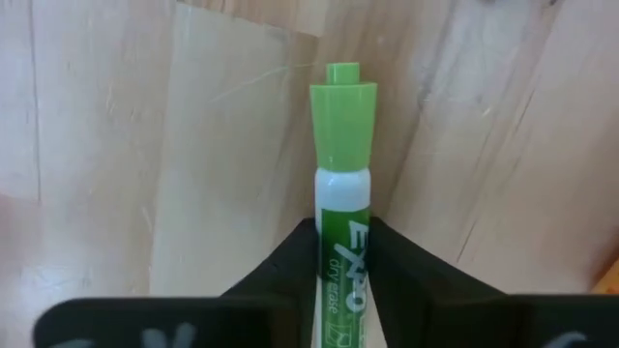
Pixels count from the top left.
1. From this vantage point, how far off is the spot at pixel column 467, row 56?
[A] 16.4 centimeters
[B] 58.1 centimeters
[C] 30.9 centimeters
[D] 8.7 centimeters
[D]
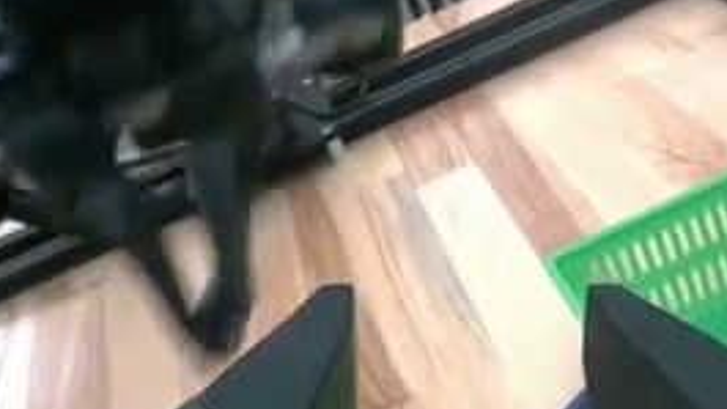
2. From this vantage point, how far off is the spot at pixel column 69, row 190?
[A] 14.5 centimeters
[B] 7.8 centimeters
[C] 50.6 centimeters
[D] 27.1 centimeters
[D]
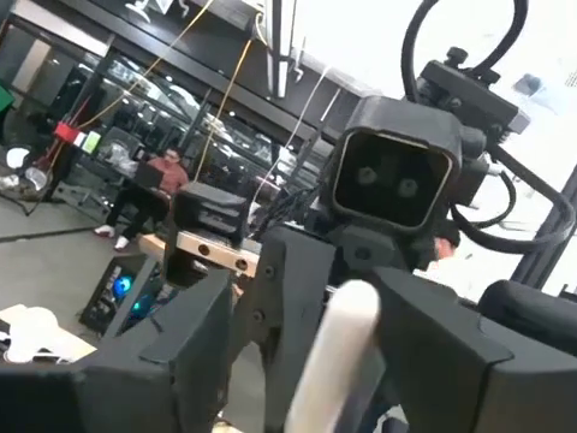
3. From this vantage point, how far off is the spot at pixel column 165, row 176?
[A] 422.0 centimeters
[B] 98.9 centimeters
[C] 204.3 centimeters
[A]
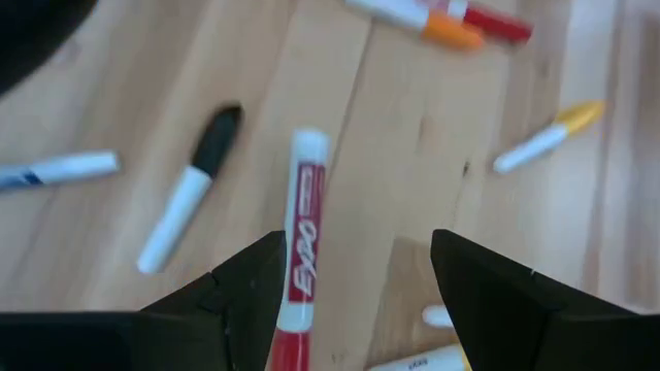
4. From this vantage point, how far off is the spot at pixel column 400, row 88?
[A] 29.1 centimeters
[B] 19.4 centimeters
[B]
